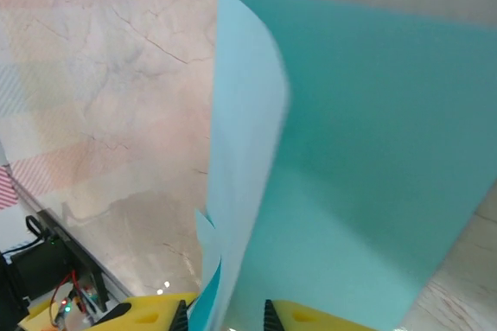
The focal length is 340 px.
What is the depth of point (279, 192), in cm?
12.7
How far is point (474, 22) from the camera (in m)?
0.069
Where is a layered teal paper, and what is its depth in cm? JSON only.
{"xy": [384, 168], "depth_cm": 9.4}
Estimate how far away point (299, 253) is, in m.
0.131
